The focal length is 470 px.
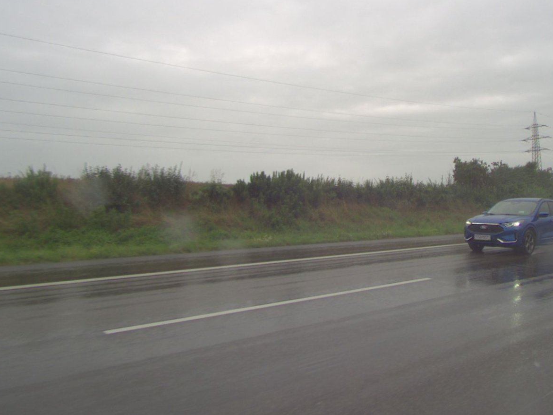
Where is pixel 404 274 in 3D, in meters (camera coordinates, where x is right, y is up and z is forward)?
(2.56, -1.29, 9.16)

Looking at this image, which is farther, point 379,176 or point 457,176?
point 457,176

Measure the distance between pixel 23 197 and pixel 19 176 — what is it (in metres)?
0.68

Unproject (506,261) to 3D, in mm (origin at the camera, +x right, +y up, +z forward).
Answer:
(5531, -1258, 10859)

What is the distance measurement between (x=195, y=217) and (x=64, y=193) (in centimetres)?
462

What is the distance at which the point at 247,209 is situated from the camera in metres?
20.8

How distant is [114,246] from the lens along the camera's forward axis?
14.0 m

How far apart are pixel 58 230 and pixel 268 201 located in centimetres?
939

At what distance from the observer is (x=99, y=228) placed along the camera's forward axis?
16.0 m

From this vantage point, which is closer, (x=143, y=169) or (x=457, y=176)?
(x=143, y=169)

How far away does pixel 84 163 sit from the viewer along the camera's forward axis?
58.5ft

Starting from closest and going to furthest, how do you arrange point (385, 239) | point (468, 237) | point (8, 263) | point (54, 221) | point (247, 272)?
point (247, 272)
point (8, 263)
point (468, 237)
point (54, 221)
point (385, 239)

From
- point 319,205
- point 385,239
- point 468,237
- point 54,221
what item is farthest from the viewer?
point 319,205

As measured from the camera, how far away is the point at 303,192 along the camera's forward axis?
22.9 m

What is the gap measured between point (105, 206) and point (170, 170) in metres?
3.00

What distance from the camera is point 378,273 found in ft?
30.2

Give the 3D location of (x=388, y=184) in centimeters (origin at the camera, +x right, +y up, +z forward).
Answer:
(664, 134, 2724)

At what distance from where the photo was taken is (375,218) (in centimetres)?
2447

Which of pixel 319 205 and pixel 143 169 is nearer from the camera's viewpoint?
pixel 143 169

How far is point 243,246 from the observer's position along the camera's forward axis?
1550 cm

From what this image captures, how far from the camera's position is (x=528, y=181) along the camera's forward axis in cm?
3684

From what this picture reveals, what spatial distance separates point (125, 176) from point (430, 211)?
17.3m

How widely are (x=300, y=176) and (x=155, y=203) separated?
737 cm
